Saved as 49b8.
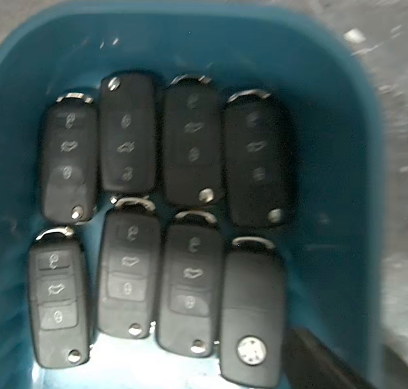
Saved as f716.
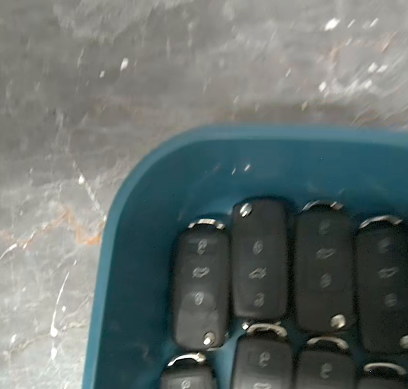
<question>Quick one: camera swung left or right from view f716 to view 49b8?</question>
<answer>right</answer>
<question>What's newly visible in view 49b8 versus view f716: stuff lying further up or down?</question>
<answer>down</answer>
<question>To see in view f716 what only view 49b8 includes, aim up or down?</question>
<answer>down</answer>
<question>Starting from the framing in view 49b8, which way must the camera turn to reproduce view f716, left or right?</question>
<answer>left</answer>
